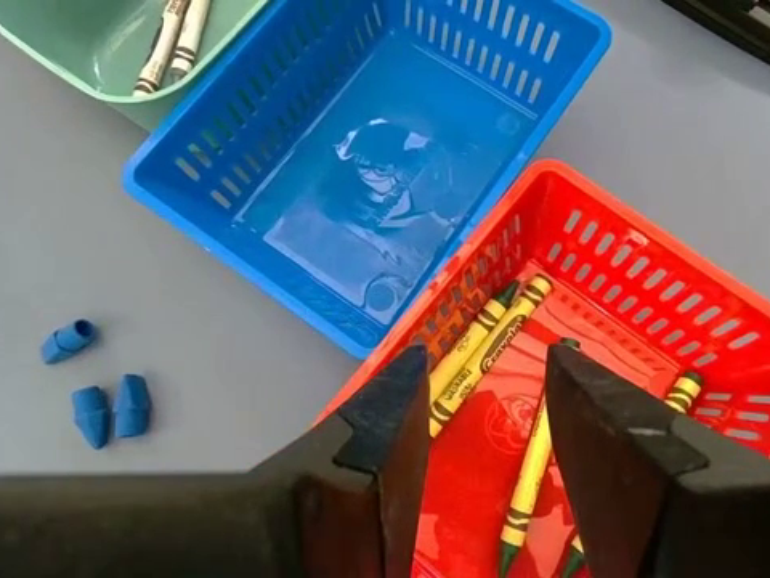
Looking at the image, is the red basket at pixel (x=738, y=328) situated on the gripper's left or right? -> right
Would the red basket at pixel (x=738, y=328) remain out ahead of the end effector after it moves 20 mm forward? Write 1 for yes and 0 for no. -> 1
